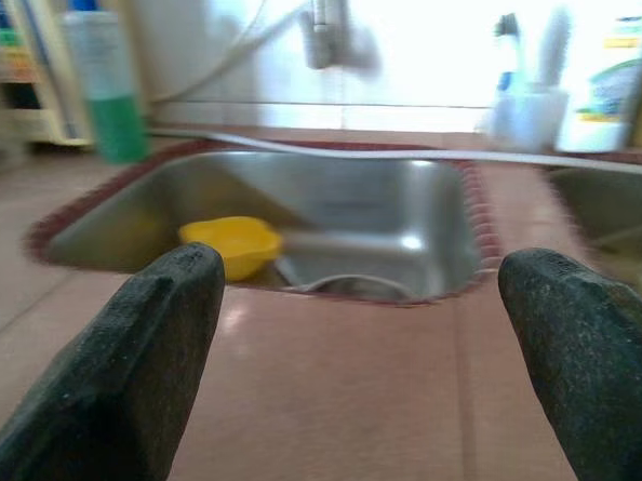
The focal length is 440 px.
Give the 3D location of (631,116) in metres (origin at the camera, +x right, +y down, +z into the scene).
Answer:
(0.392, -0.157, 0.540)

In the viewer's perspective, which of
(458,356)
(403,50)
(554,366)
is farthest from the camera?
(403,50)

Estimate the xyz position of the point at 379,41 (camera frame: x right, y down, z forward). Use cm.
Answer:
(8.0, -27.1, 58.8)

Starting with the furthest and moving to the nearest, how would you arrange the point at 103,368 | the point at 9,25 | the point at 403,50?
the point at 403,50 > the point at 9,25 > the point at 103,368

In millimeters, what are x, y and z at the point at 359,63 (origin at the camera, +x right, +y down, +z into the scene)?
(54, -249, 607)

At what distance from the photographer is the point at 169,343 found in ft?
0.229

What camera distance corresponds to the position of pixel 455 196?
50.0 centimetres

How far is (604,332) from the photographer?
2.58 inches

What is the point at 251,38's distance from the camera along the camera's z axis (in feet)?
2.023

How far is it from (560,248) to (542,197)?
10.3 cm

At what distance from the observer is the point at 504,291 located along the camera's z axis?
0.330ft

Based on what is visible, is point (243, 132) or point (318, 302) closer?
point (318, 302)

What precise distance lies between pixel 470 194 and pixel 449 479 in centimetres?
32.3

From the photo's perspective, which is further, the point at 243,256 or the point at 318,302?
the point at 243,256

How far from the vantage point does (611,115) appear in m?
0.497

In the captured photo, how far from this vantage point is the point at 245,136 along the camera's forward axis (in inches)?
25.29

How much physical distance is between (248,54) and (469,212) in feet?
1.335

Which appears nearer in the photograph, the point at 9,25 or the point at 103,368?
the point at 103,368

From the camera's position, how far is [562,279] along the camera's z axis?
3.07 inches

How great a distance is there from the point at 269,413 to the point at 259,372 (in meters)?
0.028

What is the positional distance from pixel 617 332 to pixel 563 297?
1.2 centimetres

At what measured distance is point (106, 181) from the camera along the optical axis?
0.507 metres

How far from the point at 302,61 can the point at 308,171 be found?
16.3 cm
